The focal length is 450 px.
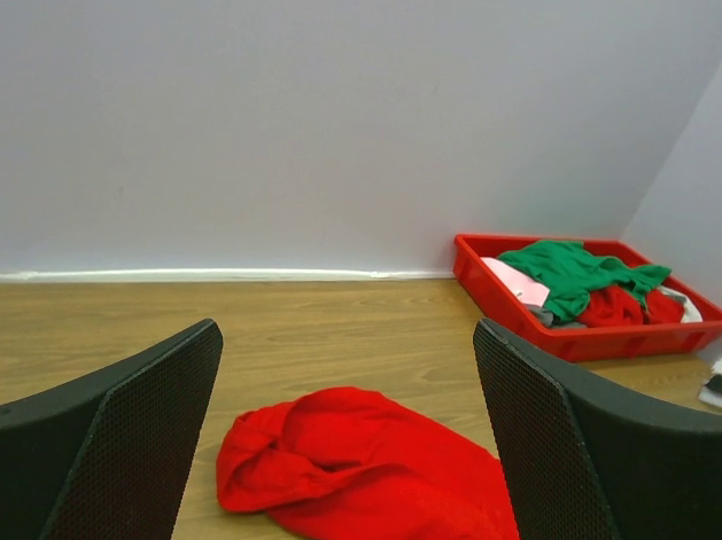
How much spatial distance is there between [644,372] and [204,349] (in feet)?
2.577

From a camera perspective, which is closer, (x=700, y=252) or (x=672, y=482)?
(x=672, y=482)

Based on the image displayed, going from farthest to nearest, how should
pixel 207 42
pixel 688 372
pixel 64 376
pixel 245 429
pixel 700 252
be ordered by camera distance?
pixel 700 252 → pixel 688 372 → pixel 207 42 → pixel 64 376 → pixel 245 429

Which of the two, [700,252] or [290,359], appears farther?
[700,252]

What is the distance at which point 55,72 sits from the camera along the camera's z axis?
1.746ft

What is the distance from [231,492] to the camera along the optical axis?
0.405 m

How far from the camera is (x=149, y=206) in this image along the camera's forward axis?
2.139 ft

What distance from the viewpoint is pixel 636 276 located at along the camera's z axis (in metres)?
0.805

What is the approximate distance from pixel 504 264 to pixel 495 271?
3.3 cm

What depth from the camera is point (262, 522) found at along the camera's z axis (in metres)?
0.406

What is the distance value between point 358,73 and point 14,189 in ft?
1.598

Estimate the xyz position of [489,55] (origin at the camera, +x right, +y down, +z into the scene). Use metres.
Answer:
(0.194, -0.323, 0.674)

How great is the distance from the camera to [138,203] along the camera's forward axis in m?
0.644

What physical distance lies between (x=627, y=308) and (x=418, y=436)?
1.480ft

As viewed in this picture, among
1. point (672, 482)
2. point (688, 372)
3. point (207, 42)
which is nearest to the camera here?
point (672, 482)

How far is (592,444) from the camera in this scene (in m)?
0.073

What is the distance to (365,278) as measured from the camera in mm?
795

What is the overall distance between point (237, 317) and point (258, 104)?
0.975ft

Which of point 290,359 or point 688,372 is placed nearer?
point 290,359

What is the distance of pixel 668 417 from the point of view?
68 millimetres

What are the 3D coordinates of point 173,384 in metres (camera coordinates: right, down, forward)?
(-0.048, 0.029, 0.114)

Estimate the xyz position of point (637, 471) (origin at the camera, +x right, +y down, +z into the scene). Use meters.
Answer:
(0.038, 0.028, 0.061)

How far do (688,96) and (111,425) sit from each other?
1.045m
